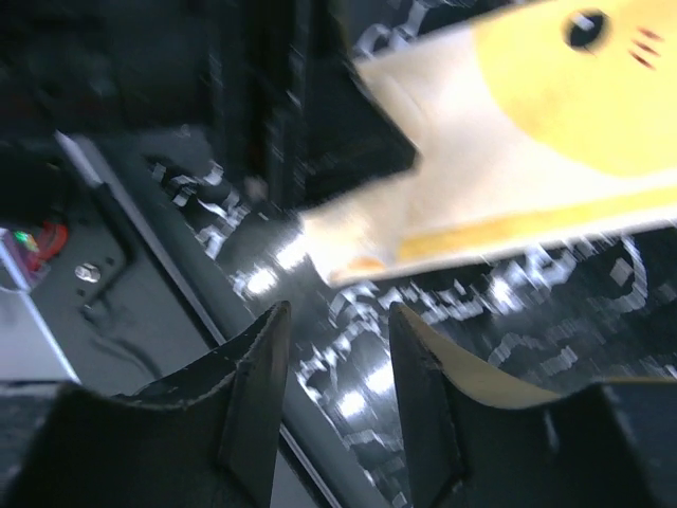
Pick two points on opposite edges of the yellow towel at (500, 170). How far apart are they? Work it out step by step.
Physical size: about 13.9 cm
Edge pixels: (471, 22), (516, 250)
Apparent size = sqrt((516 - 471)^2 + (250 - 22)^2) = 232 px
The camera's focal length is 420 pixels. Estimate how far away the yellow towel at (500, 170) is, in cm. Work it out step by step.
Distance = focal length * physical size / apparent size = 420 * 13.9 / 232 = 25.2 cm
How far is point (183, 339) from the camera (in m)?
0.31
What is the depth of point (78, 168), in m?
0.34
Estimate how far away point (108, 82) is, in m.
0.14
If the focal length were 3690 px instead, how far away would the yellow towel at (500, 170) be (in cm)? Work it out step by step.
Distance = focal length * physical size / apparent size = 3690 * 13.9 / 232 = 221.1 cm
